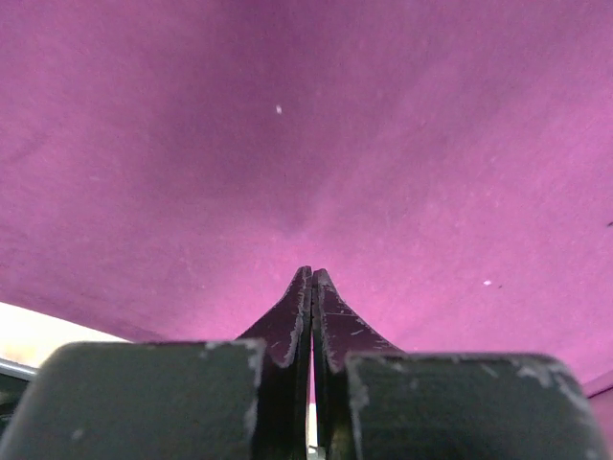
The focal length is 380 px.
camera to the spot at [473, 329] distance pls 210 millimetres
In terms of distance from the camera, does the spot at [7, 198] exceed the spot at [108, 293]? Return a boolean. false
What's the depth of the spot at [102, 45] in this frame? 116 millimetres
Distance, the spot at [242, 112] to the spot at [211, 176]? 30 millimetres
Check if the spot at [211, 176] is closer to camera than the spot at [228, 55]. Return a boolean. false
